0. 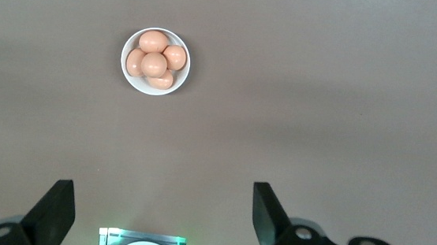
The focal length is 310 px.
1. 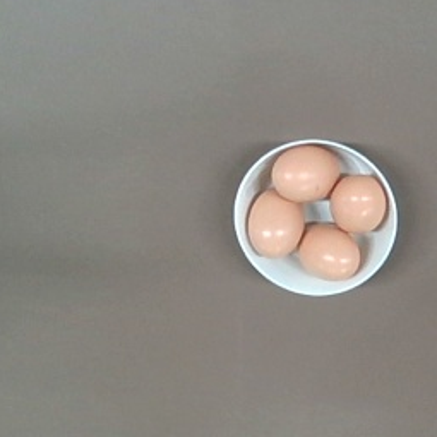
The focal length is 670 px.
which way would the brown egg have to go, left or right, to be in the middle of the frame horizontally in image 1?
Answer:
left
